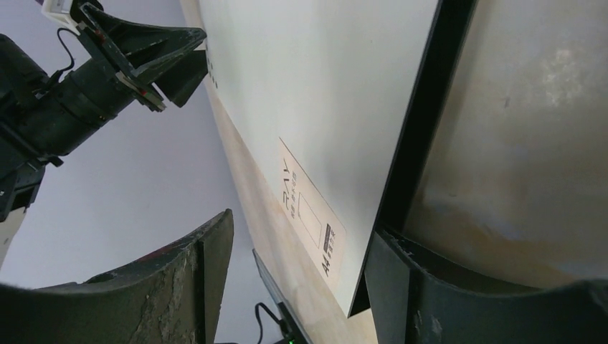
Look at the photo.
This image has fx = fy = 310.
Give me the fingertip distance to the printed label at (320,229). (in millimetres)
Roughly 25 mm
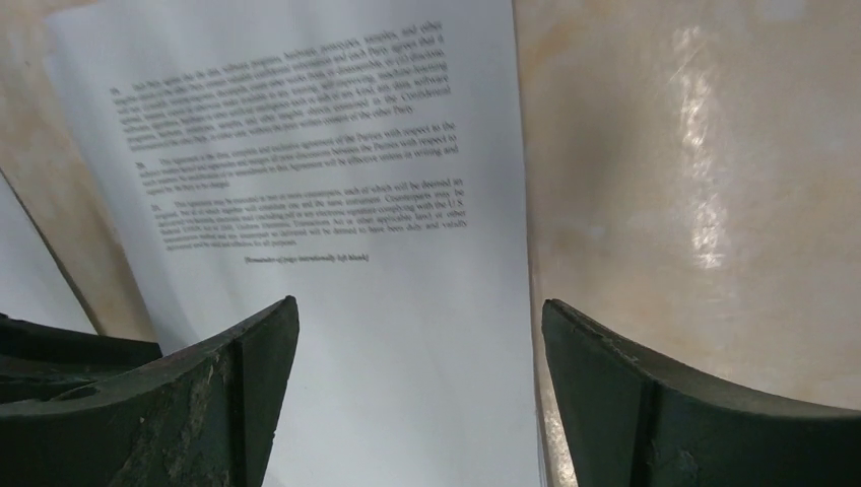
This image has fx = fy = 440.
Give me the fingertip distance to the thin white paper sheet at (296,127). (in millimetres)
Roughly 94 mm
